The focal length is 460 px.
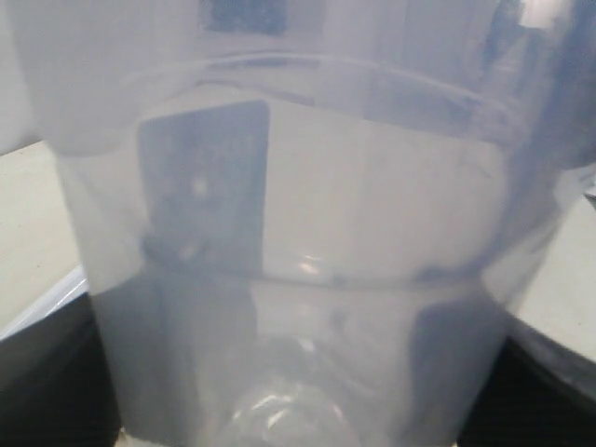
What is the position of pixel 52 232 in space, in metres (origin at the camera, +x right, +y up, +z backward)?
(-0.206, -0.025, -0.391)

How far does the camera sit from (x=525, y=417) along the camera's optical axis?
3.29 inches

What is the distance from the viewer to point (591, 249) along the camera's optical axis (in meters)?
0.480

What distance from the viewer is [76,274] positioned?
0.343 meters

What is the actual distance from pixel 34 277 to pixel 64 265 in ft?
0.073

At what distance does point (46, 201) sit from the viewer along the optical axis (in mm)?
434

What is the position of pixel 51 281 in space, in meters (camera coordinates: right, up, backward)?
(-0.176, -0.057, -0.333)

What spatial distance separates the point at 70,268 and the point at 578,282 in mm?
436

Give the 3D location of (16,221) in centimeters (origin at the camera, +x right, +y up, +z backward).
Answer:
(-24.0, -1.6, -39.8)

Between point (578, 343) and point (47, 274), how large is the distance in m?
0.398

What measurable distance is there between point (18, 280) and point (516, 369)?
1.120 ft

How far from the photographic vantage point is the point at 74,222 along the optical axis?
0.404 meters

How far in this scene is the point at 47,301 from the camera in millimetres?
311

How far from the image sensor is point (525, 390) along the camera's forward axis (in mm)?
83

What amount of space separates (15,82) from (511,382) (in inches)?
22.65

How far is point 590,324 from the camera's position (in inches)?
14.53

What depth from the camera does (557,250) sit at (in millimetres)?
465
